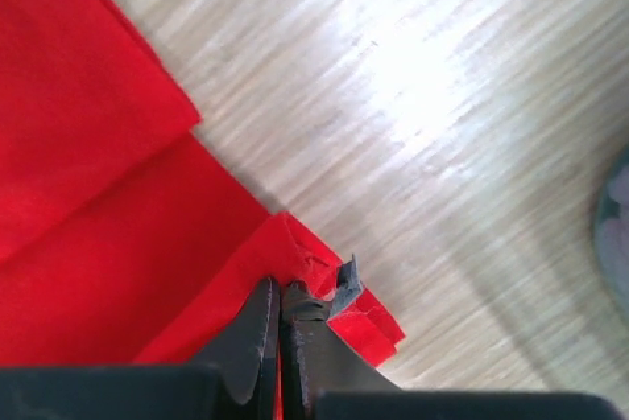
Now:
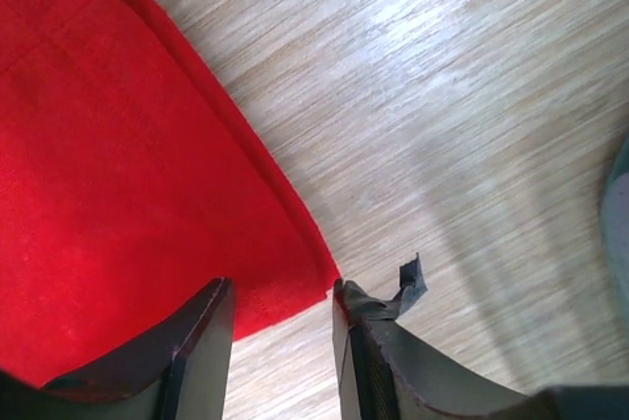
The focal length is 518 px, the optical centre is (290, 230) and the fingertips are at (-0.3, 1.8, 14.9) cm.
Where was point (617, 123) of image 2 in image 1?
[592, 182]
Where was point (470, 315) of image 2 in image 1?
[506, 345]
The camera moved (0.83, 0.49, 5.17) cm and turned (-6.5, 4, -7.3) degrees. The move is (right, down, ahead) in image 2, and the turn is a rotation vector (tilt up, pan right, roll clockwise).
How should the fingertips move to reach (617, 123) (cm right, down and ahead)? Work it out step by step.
In image 1: (592, 182)
Lens distortion: small
With the camera's turn undone = (592, 182) rotated by (6.5, -4, 7.3) degrees = (556, 161)
Parallax in x = 556 - 617 = -61 px
Pixels from centre = 556 - 290 = 266 px
Depth = (focal length × move right - pixels from centre × move ahead) / parallax = (518 × 0.83 - 266 × 5.17) / (-61) = (429.94 - 1375.22) / (-61) = -945.28 / (-61) = 15.5 cm
Right of the camera ≈ 9.9 cm
Down from the camera ≈ -3.3 cm
Offset = (right, down, depth) - fingertips = (9.9, -3.3, 15.5) - (-0.3, 1.8, 14.9) = (10.2, -5.1, 0.6) cm
Between the fingers? no
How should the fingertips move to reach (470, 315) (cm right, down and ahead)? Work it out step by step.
In image 1: (506, 345)
Lens distortion: small
With the camera's turn undone = (506, 345) rotated by (6.5, -4, 7.3) degrees = (449, 306)
Parallax in x = 449 - 470 = -21 px
Pixels from centre = 449 - 290 = 159 px
Depth = (focal length × move right - pixels from centre × move ahead) / parallax = (518 × 0.83 - 159 × 5.17) / (-21) = (429.94 - 822.03) / (-21) = -392.09 / (-21) = 18.7 cm
Right of the camera = (x - centre x) × depth / focal length = (470 - 290) × 18.7 / 518 = 6.5 cm
Down from the camera = (y - centre y) × depth / focal length = (315 - 230) × 18.7 / 518 = 3.1 cm
Offset = (right, down, depth) - fingertips = (6.5, 3.1, 18.7) - (-0.3, 1.8, 14.9) = (6.8, 1.3, 3.8) cm
Between the fingers? no
